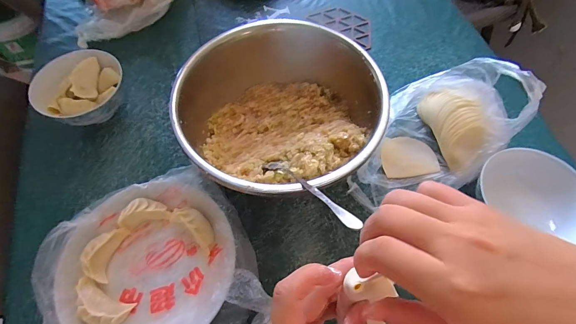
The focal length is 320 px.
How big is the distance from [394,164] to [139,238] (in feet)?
1.152

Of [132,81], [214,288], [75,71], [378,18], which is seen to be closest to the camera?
[214,288]

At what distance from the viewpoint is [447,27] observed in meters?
0.579

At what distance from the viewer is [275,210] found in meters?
0.425

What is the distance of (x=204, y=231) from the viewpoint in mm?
383

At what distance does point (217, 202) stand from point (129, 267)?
0.127 meters

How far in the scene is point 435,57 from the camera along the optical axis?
0.550 meters

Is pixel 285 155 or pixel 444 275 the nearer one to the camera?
pixel 444 275

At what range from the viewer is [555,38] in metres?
1.098

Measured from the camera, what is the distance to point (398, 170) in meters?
0.444

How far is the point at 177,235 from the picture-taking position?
398 millimetres

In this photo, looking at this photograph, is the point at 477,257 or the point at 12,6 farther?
the point at 12,6

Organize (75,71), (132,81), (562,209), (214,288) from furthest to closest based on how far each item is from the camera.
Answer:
(132,81), (75,71), (562,209), (214,288)

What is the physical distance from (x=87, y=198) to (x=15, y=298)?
0.135 metres

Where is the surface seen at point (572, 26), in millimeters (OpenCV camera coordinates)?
(930, -441, 1040)

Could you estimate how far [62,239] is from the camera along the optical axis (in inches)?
14.30

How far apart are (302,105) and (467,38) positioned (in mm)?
338

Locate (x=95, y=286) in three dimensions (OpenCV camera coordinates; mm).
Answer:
(-218, 141, 360)

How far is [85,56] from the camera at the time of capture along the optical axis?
1.569 feet

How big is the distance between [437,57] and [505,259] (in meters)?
0.492

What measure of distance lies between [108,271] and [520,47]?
1.244 metres

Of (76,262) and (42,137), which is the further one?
(42,137)

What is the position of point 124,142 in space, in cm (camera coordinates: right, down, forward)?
(-24.8, -3.0, 48.3)
